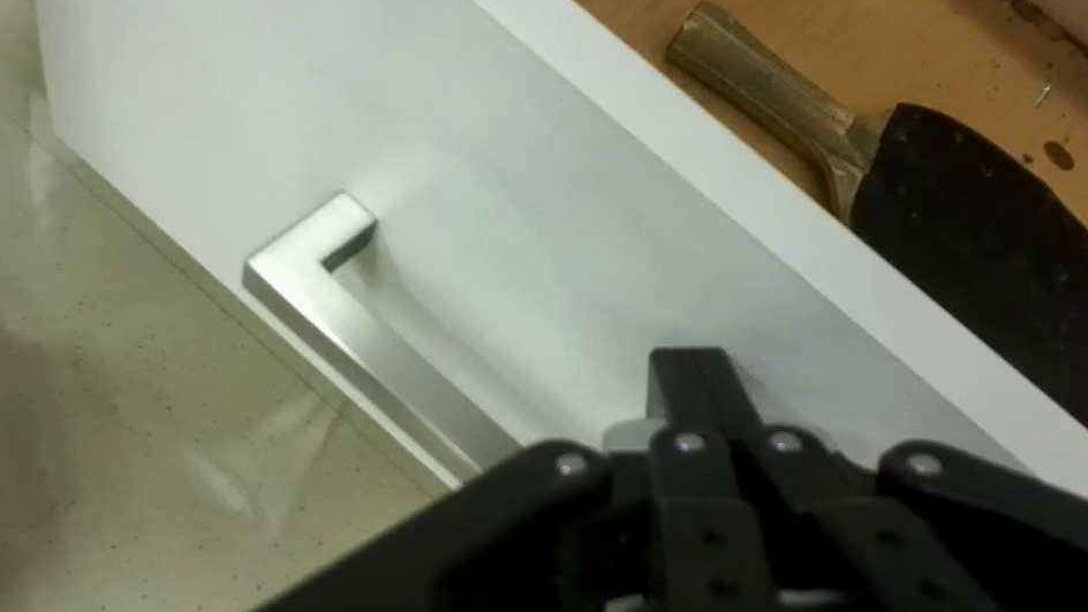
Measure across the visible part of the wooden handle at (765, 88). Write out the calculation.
Physical span ≈ 10.1 cm
Edge pixels: (687, 17), (861, 175)
Span in the image = √((861 − 687)² + (175 − 17)²) = 235 px
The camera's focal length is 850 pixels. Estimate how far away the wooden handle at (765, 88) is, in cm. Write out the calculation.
Distance = focal length × physical span ÷ span in the image = 850 × 10.1 ÷ 235 = 36.5 cm
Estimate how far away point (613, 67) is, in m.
0.16
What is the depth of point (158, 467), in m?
0.88
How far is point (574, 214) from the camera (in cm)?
16.9
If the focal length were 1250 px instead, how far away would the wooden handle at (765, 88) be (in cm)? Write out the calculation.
Distance = focal length × physical span ÷ span in the image = 1250 × 10.1 ÷ 235 = 53.7 cm
